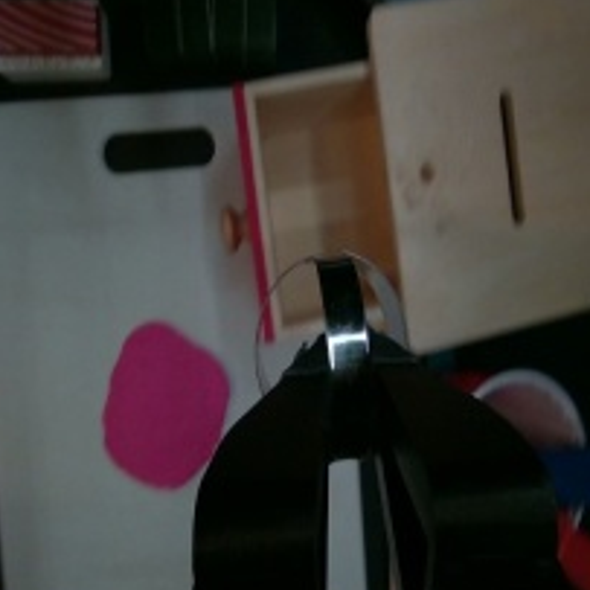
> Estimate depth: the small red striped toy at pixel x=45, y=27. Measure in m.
0.323
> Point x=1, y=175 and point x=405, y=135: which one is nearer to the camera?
point x=405, y=135
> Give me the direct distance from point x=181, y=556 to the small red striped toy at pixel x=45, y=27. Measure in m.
0.306
